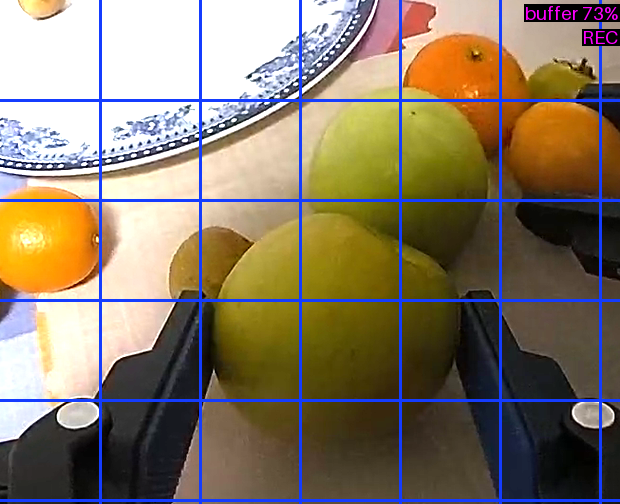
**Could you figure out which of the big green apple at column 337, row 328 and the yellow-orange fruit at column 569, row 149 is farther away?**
yellow-orange fruit

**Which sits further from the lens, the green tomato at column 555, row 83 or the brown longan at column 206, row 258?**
green tomato

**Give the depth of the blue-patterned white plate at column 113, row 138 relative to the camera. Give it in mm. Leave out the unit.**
189

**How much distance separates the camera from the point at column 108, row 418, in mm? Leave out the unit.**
77

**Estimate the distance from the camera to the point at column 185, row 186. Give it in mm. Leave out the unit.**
188

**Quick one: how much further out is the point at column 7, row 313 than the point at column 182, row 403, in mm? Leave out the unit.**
72

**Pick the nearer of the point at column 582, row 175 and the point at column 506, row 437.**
point at column 506, row 437

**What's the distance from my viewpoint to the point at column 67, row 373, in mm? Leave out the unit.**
151

